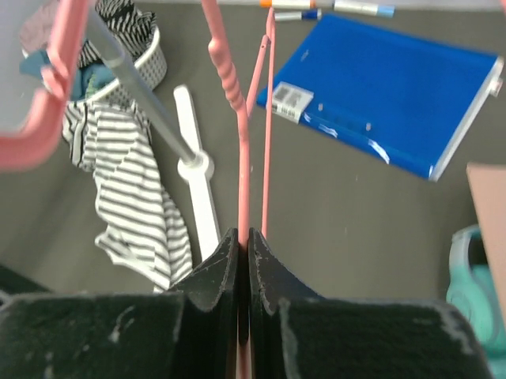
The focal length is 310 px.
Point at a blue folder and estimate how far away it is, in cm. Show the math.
Position in the image: (401, 98)
Opposite edges: (296, 51), (472, 121)
Span in the image = √((472 - 296)² + (121 - 51)²) = 189 px
True span ≈ 32.5 cm
Depth = focal length · true span / span in the image = 310 · 32.5 / 189 = 53.3 cm
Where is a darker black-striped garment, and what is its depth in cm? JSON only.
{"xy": [132, 27], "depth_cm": 58.6}
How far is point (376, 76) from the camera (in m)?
0.529
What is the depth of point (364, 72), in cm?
53.9
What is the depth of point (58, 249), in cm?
55.1
